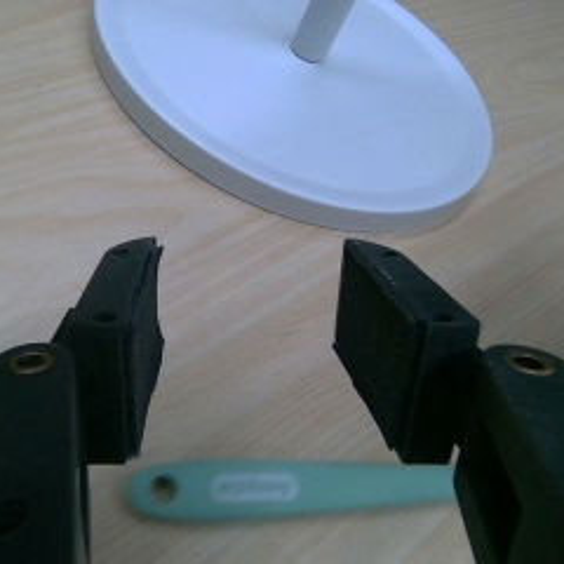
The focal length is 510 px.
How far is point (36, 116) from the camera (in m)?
0.195
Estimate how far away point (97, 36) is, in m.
0.215
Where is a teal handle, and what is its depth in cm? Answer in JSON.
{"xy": [207, 489], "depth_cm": 13.6}
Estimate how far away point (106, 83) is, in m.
0.214
